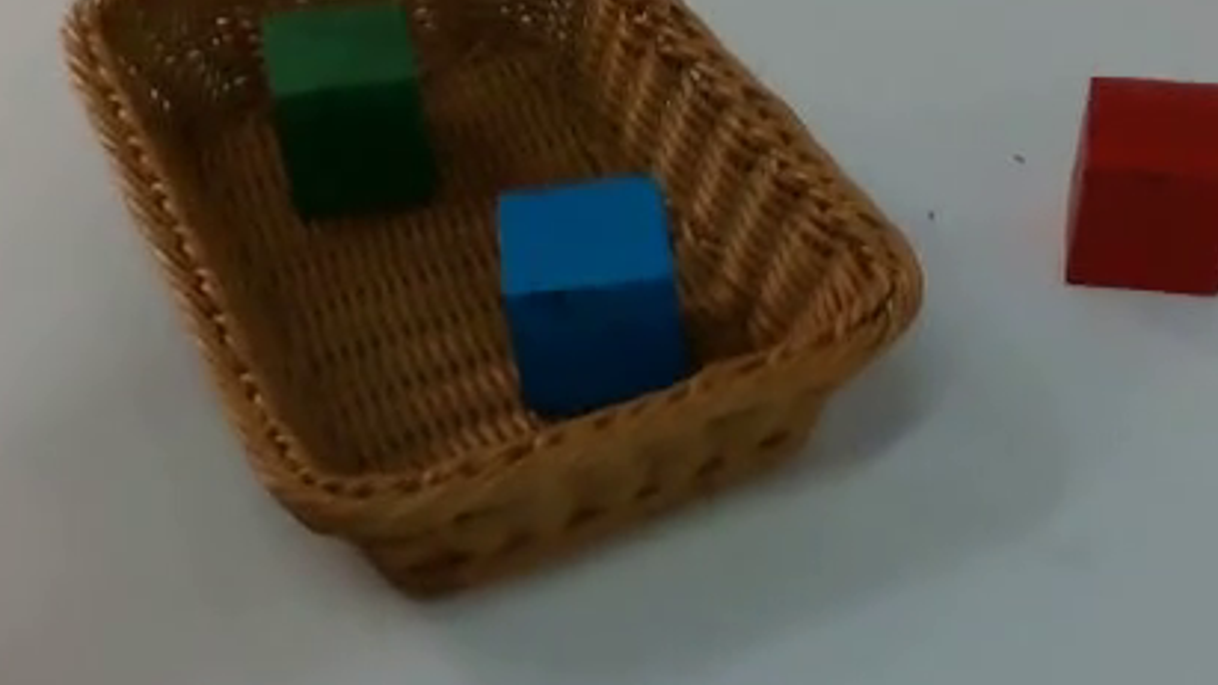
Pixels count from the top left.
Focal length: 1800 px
1. Do you know how wide the green cube @ (345, 69) is, in centimetres? Roughly is fine. Reply in plain English.
5 centimetres, roughly.
2. Longest visible extent of the green cube @ (345, 69), in centimetres? Roughly is fine. Reply in plain English.
I'd guess 7 centimetres.
